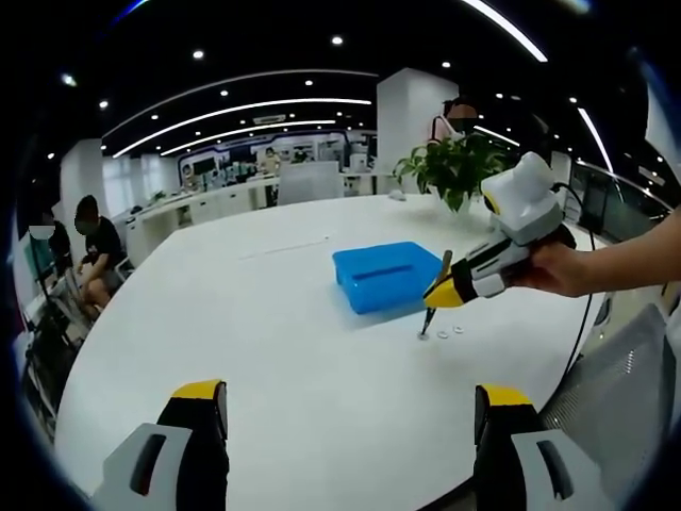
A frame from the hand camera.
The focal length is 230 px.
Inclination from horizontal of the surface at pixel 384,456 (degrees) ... 0
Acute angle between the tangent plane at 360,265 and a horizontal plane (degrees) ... 80
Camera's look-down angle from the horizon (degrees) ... 25
